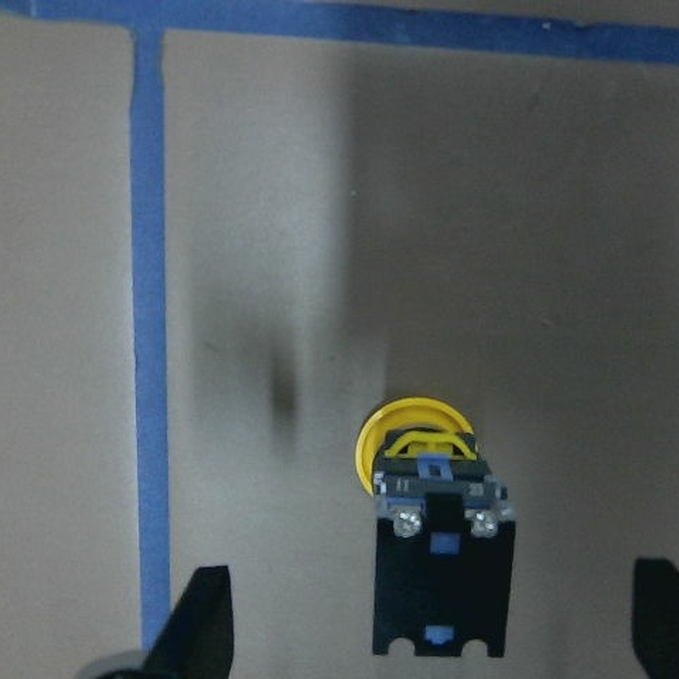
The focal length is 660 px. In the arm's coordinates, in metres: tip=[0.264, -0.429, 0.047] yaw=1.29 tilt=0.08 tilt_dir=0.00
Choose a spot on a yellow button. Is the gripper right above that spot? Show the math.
Yellow button: at (416, 442)
Going straight down, the gripper lands at: (426, 577)
Offset right in the picture ≈ 0.000 m
Offset up in the picture ≈ 0.025 m
Picture right, in the arm's axes = (cos(yaw), sin(yaw)) = (cos(1.29), sin(1.29)) = (0.277, 0.961)
Picture up, in the arm's axes = (-sin(yaw), cos(yaw)) = (-0.961, 0.277)
Move = offset right × picture right + offset up × picture up = 0.000 × (0.277, 0.961) + 0.025 × (-0.961, 0.277) = (-0.024, 0.007) m
Target = tip + move = (0.264, -0.429) + (-0.024, 0.007) = (0.240, -0.422) m
Distance to move = √((-0.024)² + 0.007²) = 0.025 m
Lined up (within 0.02 m)? 0.025 ≥ 0.02, so no
